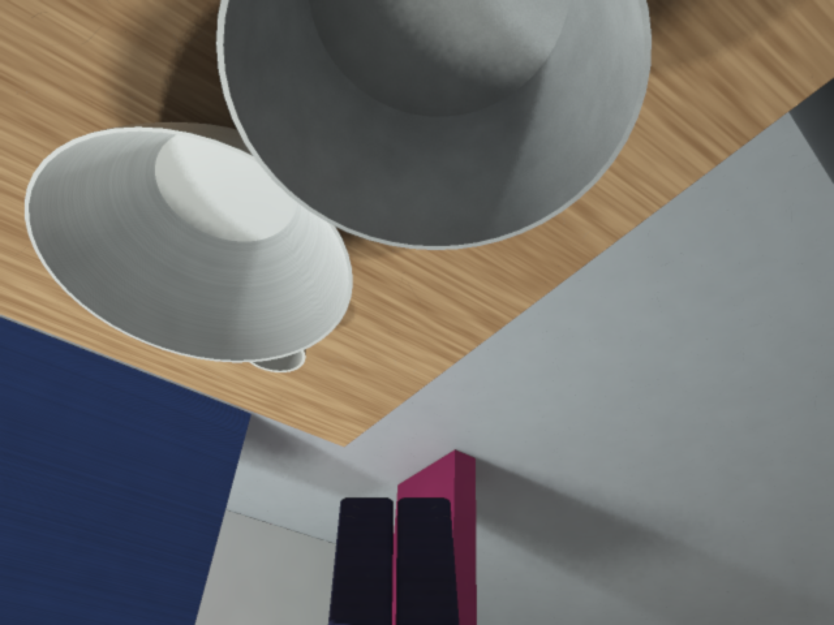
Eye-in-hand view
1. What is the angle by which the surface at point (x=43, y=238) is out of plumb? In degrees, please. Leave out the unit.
24
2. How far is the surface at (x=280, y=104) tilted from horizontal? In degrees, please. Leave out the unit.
79
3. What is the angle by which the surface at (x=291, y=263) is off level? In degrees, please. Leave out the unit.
57
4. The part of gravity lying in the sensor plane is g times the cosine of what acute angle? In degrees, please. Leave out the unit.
42
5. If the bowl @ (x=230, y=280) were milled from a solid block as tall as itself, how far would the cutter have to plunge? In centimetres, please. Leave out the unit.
6.9
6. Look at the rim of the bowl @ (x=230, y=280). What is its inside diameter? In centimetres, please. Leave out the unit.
17.1
